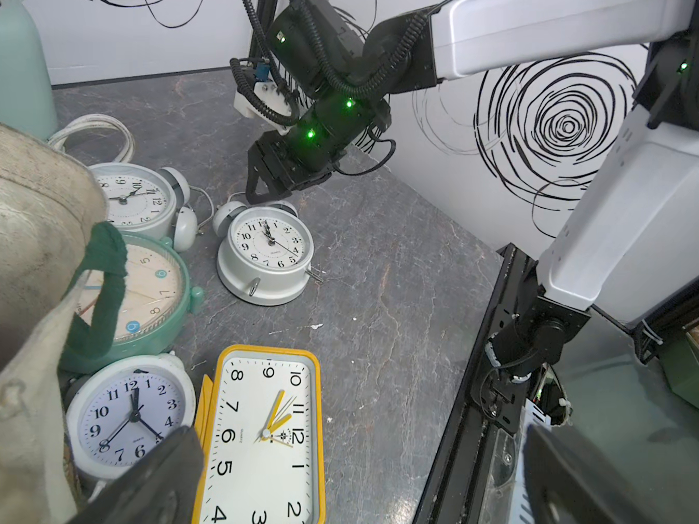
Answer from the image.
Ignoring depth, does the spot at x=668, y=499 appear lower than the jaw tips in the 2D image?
yes
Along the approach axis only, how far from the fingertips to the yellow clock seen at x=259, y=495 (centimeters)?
9.6
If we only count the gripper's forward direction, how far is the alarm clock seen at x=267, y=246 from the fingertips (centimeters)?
31.4
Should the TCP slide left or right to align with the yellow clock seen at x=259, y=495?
left
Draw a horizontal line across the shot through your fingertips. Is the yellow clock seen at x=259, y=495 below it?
yes
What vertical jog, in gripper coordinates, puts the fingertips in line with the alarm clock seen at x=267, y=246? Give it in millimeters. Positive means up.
-110
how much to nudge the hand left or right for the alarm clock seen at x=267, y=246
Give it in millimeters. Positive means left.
116
